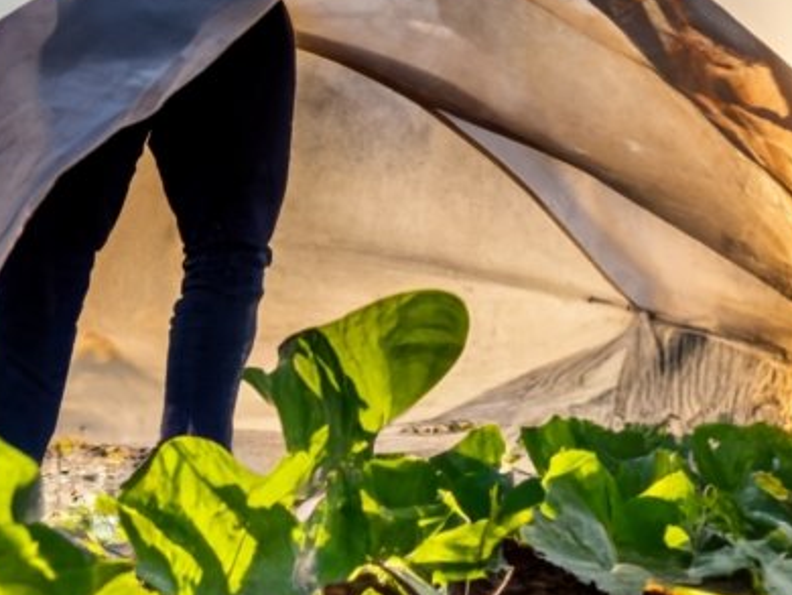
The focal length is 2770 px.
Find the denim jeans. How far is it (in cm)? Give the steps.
Pixel: (210, 224)
Opposite edges: (15, 445), (289, 21)
Size in the image = √((289 − 15)² + (445 − 21)²) = 505 px
True size ≈ 79.5 cm
Depth = focal length × true size ÷ size in the image = 2770 × 79.5 ÷ 505 = 436.1 cm
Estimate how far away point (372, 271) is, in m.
5.51
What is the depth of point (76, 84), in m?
3.73
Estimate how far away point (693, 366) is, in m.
5.71
